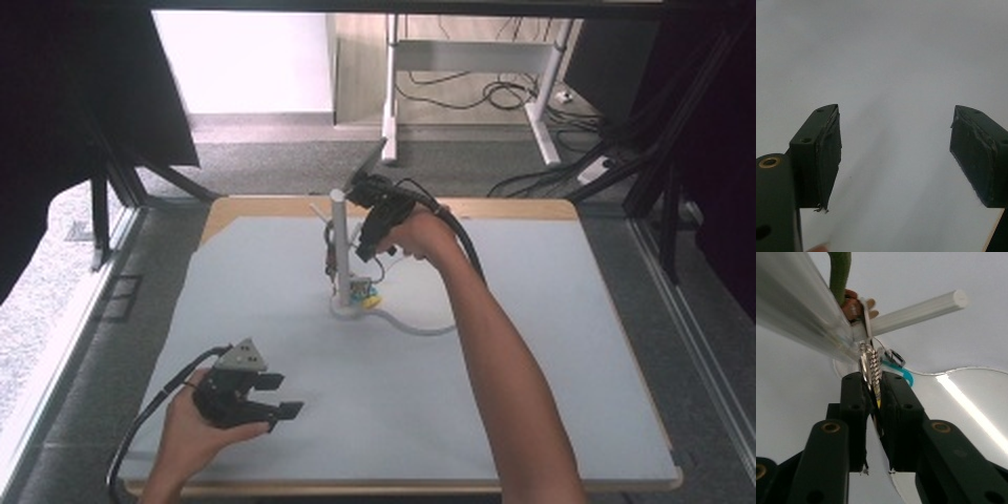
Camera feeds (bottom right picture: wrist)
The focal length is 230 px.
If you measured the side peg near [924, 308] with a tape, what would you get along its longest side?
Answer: 37 millimeters
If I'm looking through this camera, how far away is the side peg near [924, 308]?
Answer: 87 millimeters
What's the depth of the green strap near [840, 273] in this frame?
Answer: 85 millimeters
